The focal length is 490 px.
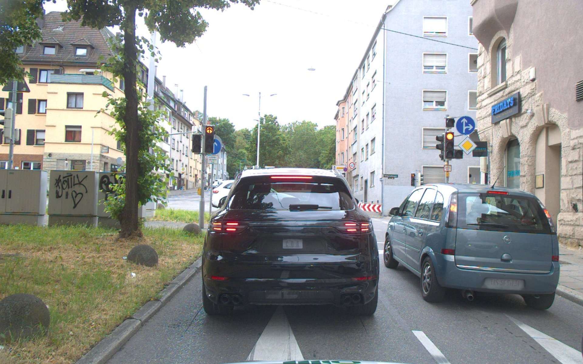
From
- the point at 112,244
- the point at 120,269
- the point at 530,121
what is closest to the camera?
the point at 120,269

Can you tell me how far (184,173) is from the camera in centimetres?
7249

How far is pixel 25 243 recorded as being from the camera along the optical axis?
8975 mm

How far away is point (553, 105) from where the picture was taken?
13006mm

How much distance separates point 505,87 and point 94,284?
46.2ft

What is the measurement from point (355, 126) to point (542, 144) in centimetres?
3890

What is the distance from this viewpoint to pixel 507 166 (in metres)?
16.2

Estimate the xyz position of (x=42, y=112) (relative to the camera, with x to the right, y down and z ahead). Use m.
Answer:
(-25.86, -6.51, 50.05)

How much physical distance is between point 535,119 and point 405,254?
8318 millimetres

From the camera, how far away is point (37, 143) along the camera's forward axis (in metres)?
49.6

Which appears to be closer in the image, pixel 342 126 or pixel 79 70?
pixel 79 70

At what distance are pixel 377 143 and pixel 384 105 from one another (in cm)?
377

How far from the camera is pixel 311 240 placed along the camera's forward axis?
16.1ft

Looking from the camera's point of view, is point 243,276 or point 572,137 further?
point 572,137

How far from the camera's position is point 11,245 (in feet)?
28.7

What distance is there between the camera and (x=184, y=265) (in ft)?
26.5

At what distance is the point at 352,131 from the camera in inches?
2135

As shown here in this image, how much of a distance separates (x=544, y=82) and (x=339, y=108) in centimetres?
5385

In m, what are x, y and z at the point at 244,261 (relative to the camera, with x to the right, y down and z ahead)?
(-0.52, 0.79, 4.94)

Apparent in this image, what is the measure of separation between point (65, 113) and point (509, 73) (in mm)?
42080

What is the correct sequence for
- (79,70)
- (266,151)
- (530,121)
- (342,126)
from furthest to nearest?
(342,126), (266,151), (79,70), (530,121)

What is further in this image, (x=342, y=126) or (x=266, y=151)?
(x=342, y=126)

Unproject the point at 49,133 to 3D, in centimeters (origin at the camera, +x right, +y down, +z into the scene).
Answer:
(-2321, -407, 4614)
